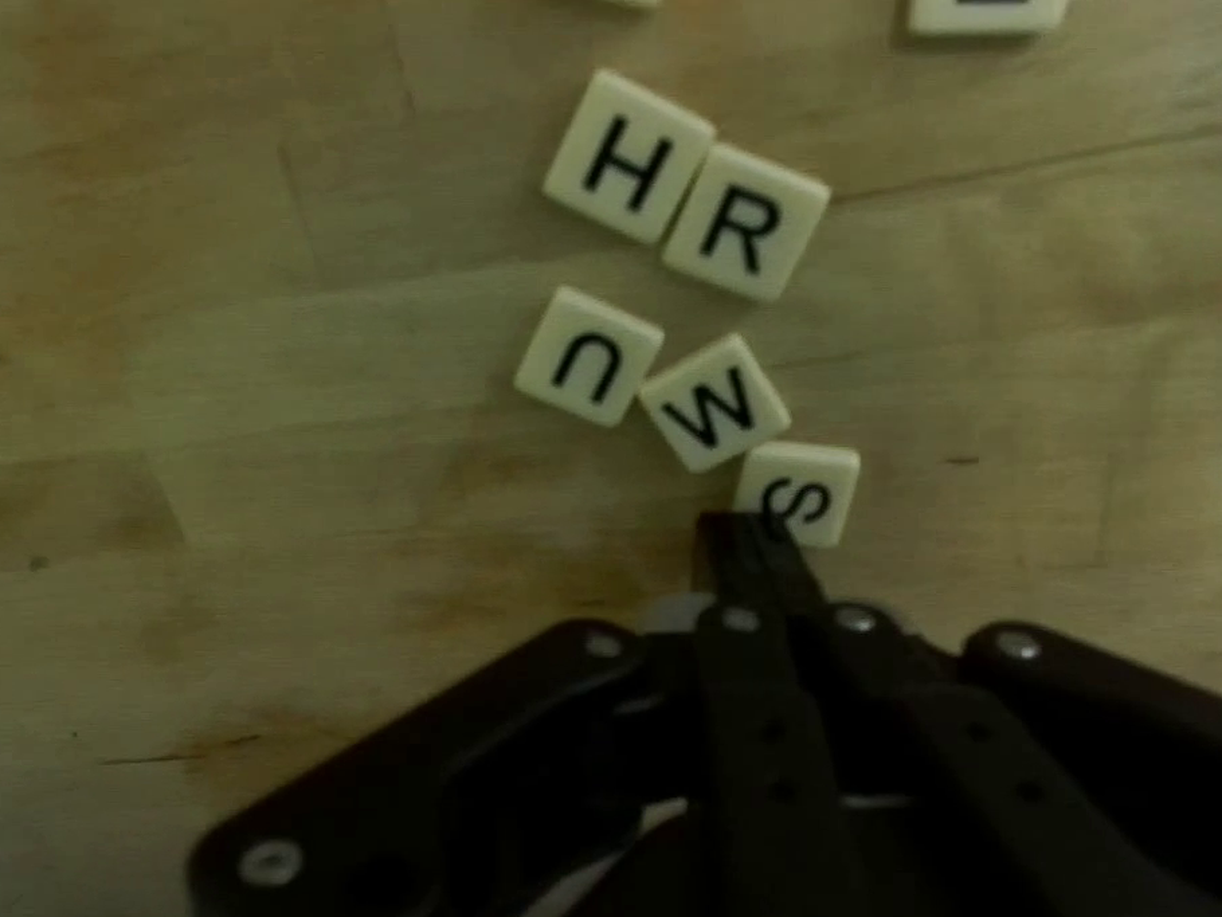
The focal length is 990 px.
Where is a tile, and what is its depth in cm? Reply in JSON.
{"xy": [755, 202], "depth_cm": 14.0}
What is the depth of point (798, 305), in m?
0.153
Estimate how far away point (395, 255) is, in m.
0.154
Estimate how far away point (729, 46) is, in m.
0.134
